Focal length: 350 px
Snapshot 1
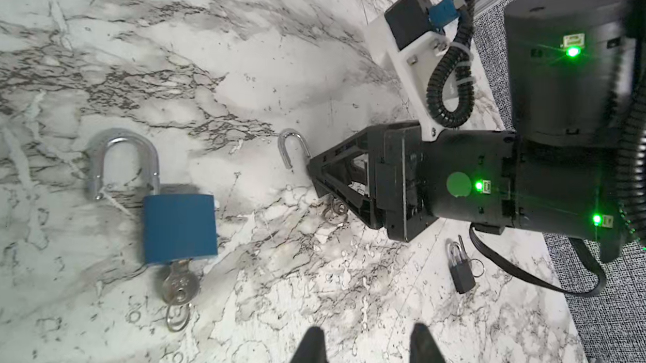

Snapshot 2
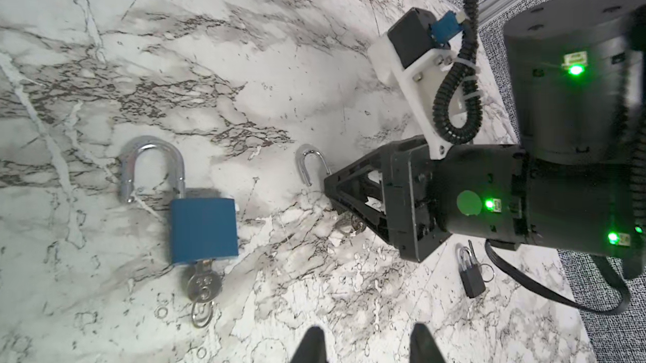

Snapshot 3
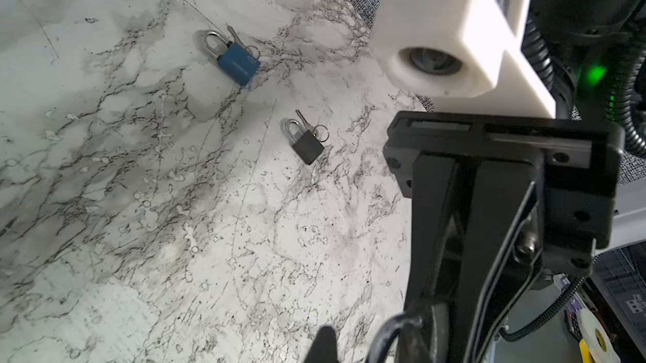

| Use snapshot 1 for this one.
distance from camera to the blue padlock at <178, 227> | 19 centimeters |
